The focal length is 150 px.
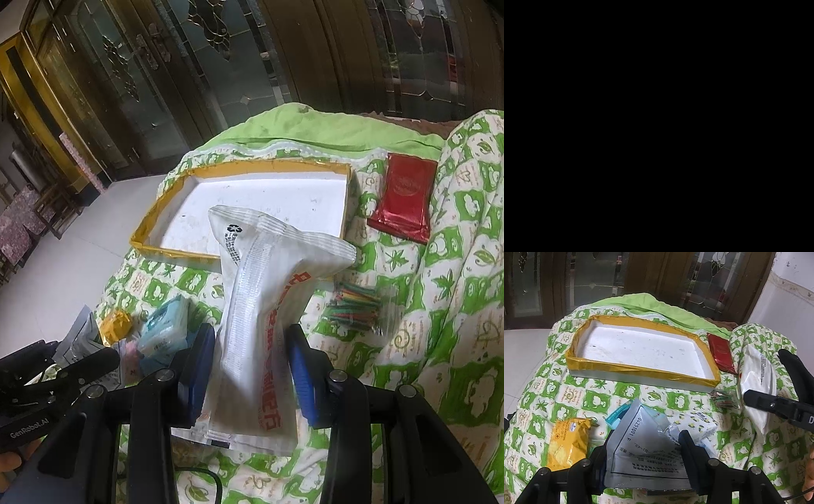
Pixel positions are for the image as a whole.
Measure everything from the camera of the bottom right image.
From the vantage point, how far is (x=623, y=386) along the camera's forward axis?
26.0 centimetres

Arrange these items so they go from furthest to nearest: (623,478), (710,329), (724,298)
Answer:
(724,298), (710,329), (623,478)

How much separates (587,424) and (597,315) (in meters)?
0.287

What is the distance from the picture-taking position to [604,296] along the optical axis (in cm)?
98.7

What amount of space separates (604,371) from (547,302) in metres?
1.342

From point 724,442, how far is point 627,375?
8.39 inches

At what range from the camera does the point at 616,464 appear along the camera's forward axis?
7.9 centimetres

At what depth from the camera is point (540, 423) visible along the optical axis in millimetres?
167

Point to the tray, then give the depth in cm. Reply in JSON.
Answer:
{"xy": [626, 370], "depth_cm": 23.2}

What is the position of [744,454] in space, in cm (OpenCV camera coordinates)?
(15.9, 13.4, 21.1)

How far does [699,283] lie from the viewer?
2.952 feet

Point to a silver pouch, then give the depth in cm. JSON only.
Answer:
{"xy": [642, 454], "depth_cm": 9.0}

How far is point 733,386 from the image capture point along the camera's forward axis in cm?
33.5

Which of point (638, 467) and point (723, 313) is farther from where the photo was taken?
point (723, 313)

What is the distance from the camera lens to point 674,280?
35.51 inches

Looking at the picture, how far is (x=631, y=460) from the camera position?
8.4 cm

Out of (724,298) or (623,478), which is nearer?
(623,478)

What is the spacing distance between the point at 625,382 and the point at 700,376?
6.81 inches

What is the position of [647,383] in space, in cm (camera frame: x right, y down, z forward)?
(-2.1, 1.0, 27.0)
